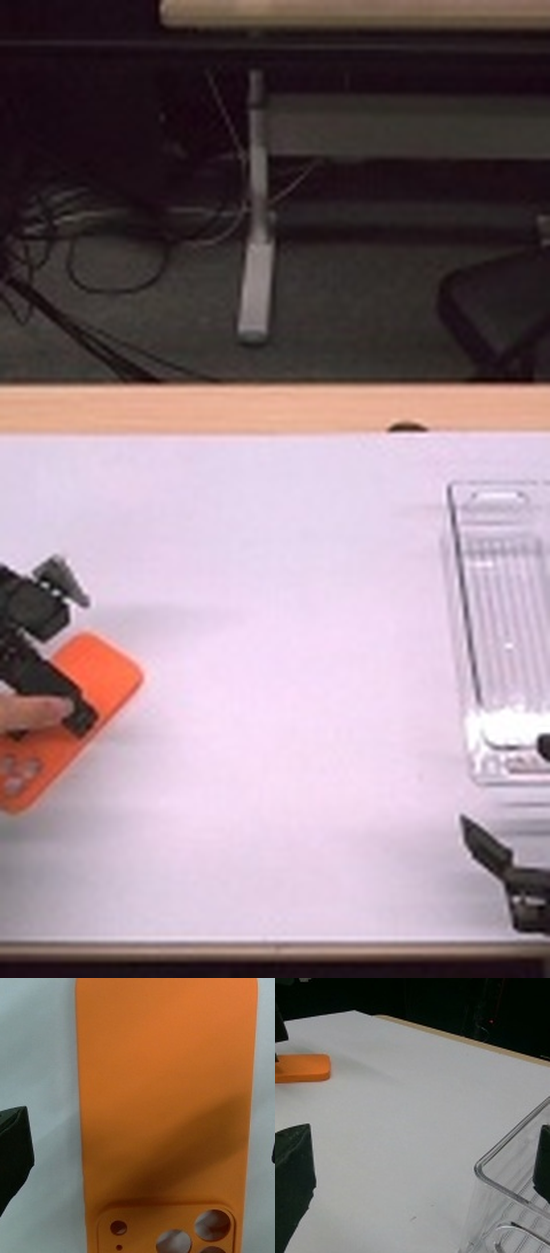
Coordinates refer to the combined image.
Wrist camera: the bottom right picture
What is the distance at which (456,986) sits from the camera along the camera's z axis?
1719 millimetres

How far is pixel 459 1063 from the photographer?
0.465 metres

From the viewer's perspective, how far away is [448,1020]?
5.923 feet

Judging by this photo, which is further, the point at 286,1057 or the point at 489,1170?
the point at 286,1057

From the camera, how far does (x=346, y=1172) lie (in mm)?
238

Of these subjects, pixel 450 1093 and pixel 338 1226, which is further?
pixel 450 1093

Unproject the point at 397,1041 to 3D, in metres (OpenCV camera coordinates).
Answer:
(-0.029, -0.137, 0.539)

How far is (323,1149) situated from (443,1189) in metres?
0.114

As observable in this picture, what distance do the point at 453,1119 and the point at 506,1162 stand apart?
146mm

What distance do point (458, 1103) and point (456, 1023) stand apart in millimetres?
1578

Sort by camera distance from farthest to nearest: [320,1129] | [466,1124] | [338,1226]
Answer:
[466,1124], [320,1129], [338,1226]

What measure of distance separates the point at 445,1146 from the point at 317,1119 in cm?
13.6

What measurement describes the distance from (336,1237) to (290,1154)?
13.6cm

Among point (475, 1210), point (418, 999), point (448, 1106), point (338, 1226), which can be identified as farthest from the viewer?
point (418, 999)

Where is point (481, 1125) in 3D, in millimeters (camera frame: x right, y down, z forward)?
(73, 11, 314)

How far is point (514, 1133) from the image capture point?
0.169 meters

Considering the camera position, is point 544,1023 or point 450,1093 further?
point 544,1023

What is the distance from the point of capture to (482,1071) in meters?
0.446

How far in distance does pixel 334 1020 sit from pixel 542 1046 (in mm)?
1622

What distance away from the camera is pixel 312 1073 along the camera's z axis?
37.2 centimetres

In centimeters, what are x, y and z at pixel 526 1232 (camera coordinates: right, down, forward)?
(4.9, 5.1, 12.6)

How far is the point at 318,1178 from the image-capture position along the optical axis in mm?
230

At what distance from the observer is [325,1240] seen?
18.3cm
